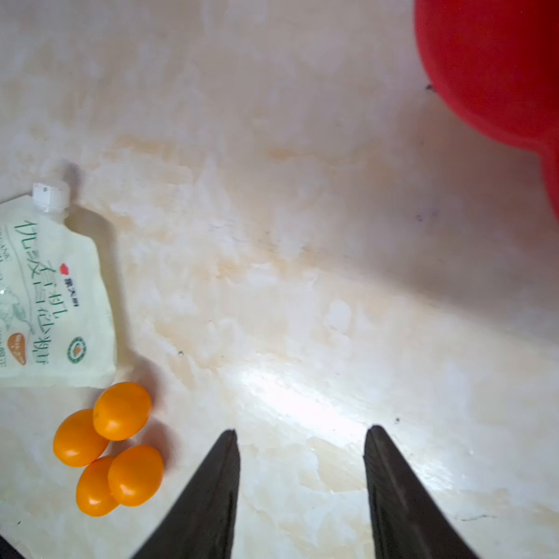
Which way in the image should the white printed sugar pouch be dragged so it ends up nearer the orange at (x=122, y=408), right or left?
Right.
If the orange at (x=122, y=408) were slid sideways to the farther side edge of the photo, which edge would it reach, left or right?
Right.
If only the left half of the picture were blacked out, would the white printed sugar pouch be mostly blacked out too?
Yes.
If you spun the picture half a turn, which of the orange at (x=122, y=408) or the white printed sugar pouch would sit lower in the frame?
The white printed sugar pouch.
